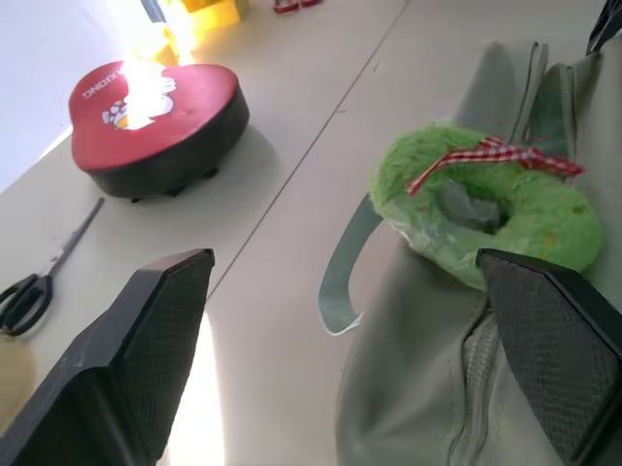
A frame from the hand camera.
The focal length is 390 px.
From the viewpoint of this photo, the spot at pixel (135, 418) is 6 centimeters away.
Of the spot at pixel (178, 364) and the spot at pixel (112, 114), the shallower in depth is the spot at pixel (178, 364).
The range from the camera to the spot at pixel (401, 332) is 12 centimeters.
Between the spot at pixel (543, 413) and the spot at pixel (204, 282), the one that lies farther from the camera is the spot at pixel (204, 282).
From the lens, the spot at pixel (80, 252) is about 40 centimeters away.
